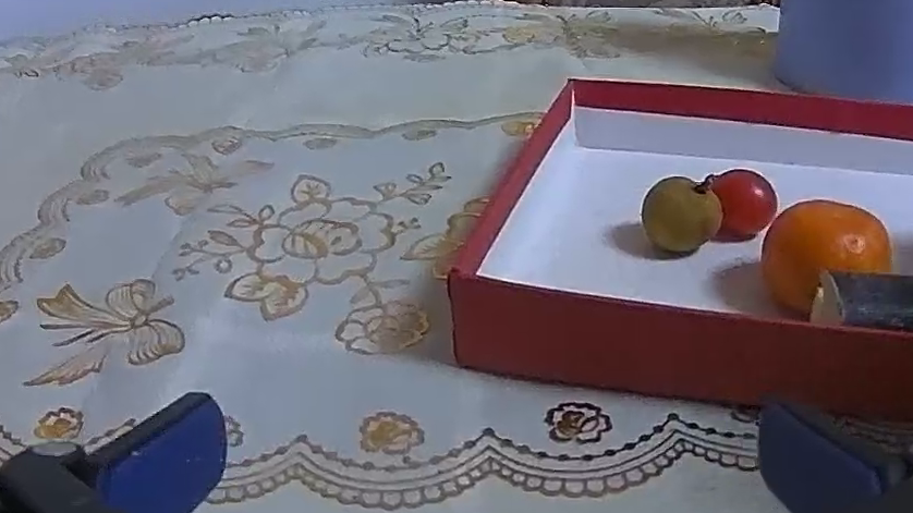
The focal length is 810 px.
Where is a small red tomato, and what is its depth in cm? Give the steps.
Position in the image: (749, 199)
Edges: (736, 169), (751, 237)
Span in the image = sqrt((751 - 736)**2 + (237 - 169)**2) = 70 px
Real span ~ 2.7 cm
Distance = focal length * real span / span in the image = 810 * 2.7 / 70 = 31.2 cm
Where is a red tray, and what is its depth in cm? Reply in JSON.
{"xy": [561, 293], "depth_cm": 22.4}
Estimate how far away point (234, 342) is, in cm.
26.1
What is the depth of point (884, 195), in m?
0.34
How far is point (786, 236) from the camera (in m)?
0.26
